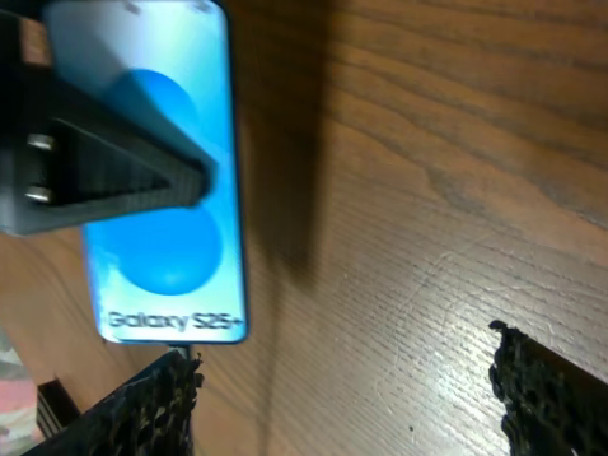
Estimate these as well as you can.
Distance from the end of the fingers to the phone at pixel x=141, y=51, please. [centimetres]
14.3 centimeters.
